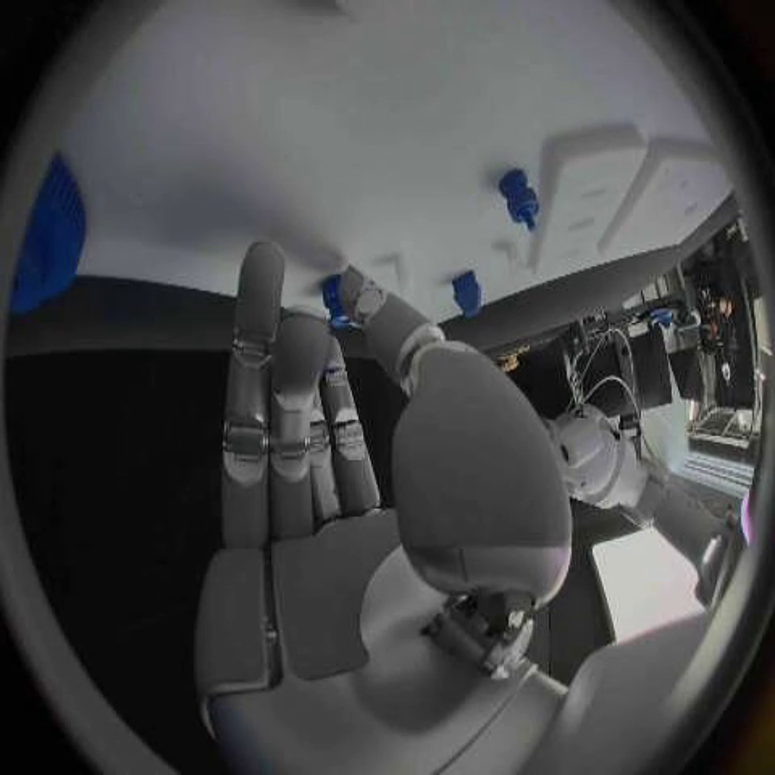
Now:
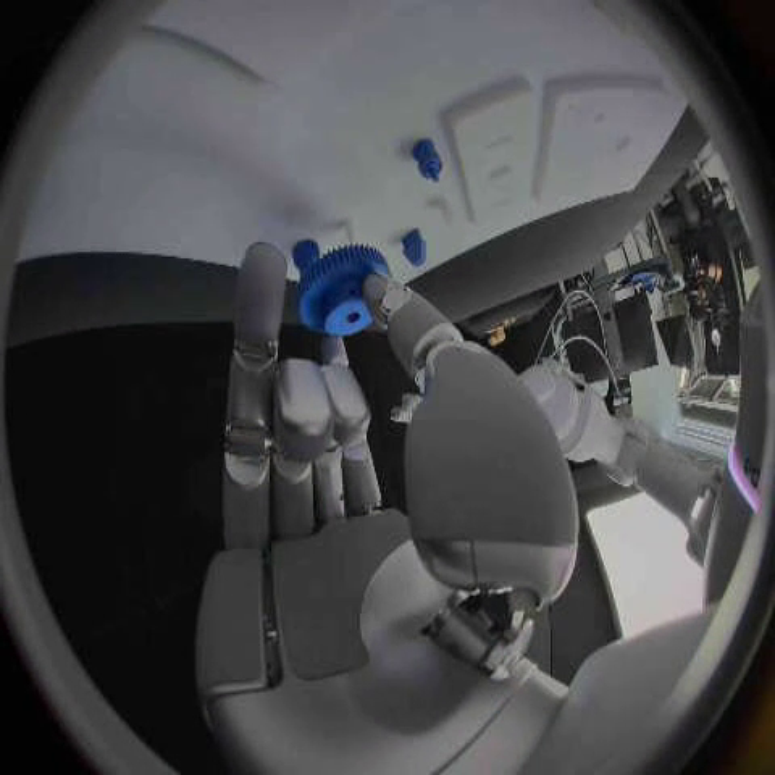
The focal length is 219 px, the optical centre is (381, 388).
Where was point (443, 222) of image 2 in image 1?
[502, 266]
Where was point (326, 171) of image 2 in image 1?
[387, 187]
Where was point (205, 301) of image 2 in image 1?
[209, 330]
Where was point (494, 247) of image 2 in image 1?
[539, 292]
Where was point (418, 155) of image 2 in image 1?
[507, 191]
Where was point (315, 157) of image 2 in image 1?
[376, 162]
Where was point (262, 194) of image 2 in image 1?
[288, 207]
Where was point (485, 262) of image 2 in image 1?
[524, 304]
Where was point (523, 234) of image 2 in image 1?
[571, 281]
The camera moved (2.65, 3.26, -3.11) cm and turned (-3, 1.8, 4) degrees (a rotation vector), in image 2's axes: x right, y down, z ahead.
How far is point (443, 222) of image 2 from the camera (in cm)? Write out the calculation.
Same point in image 1: (502, 266)
Lens distortion: too large to triangulate
Depth by eye ≈ 17.2 cm
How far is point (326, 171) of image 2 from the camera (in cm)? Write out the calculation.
Same point in image 1: (387, 187)
Lens distortion: too large to triangulate
Depth by eye ≈ 9.8 cm
